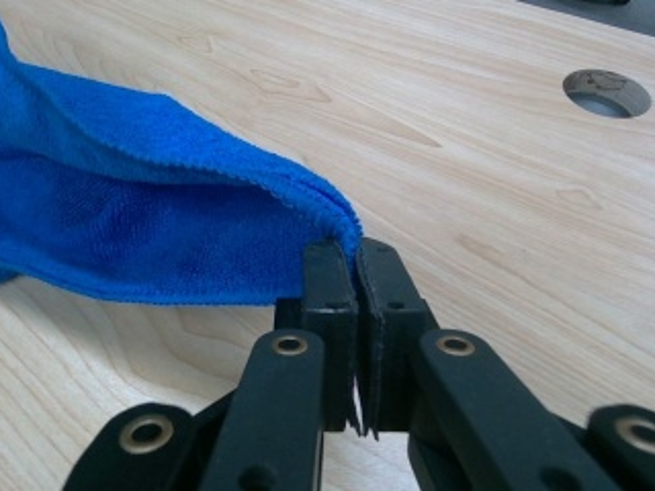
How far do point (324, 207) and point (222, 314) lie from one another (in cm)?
10.0

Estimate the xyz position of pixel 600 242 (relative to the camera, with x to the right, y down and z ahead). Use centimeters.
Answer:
(12.6, -0.1, 21.0)

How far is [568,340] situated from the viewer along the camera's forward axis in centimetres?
18.1

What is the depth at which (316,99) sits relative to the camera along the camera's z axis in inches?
10.67

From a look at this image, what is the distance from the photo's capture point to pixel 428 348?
70 mm

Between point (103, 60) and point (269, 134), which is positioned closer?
point (269, 134)

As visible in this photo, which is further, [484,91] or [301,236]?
[484,91]

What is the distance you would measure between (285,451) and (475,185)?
0.205 meters

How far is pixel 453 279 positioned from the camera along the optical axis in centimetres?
19.7

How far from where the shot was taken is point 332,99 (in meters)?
0.271

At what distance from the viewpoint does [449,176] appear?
0.766 ft

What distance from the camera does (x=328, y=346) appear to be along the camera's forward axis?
0.078 m

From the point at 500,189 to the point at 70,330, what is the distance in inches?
8.26

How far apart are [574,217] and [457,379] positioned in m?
0.188

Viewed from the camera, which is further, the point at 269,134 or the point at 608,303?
the point at 269,134

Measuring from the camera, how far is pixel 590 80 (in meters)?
0.288

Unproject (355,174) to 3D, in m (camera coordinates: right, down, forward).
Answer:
(0.014, -0.037, 0.233)
